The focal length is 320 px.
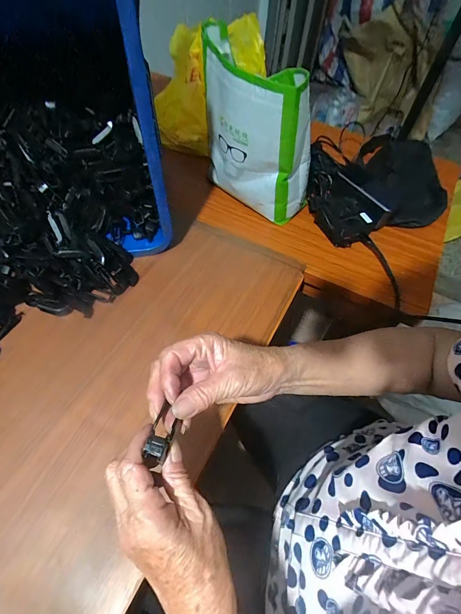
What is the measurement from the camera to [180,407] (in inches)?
9.76

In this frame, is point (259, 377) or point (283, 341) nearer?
point (259, 377)

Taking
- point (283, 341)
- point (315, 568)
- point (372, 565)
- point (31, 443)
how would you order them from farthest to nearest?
point (283, 341), point (31, 443), point (315, 568), point (372, 565)

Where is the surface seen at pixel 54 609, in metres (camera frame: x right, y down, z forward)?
(-0.168, 0.289, 0.303)

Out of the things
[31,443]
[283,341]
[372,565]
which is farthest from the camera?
[283,341]

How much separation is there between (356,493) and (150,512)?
0.191m

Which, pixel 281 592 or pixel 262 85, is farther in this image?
pixel 262 85

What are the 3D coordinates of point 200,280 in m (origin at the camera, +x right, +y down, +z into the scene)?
(-0.050, -0.044, 0.525)

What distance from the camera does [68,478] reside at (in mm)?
366

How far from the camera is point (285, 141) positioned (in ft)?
1.508

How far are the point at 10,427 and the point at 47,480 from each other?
0.084 meters

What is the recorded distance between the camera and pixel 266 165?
508mm

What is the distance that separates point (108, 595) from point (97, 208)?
507 mm

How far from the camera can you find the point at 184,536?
8.46 inches

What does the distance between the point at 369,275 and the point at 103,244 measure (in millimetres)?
451

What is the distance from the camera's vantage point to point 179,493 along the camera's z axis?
0.239 metres

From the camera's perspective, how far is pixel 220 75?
1.512 feet

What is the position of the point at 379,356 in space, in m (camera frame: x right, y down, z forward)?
(0.162, 0.054, 0.346)

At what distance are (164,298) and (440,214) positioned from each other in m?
0.576

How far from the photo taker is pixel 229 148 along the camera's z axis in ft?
1.717

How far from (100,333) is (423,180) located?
74.1 cm

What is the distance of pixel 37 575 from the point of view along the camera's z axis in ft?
1.037

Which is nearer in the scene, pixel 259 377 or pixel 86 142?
pixel 259 377
